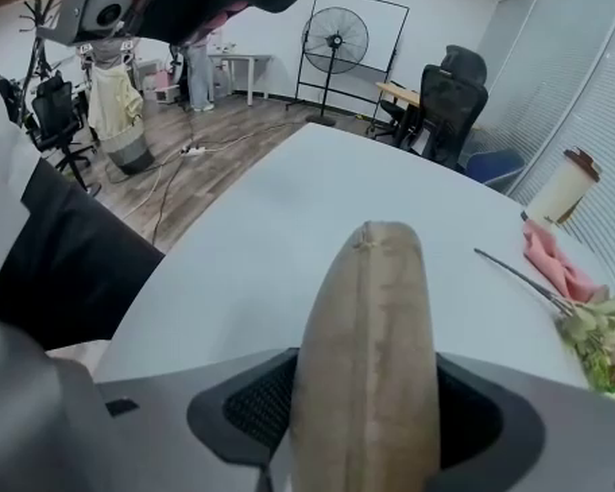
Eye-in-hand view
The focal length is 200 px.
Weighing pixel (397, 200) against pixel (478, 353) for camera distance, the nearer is pixel (478, 353).
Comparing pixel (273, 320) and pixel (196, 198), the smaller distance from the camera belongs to pixel (273, 320).
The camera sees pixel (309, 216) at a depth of 0.212 meters.
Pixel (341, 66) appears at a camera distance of 2.032 meters.
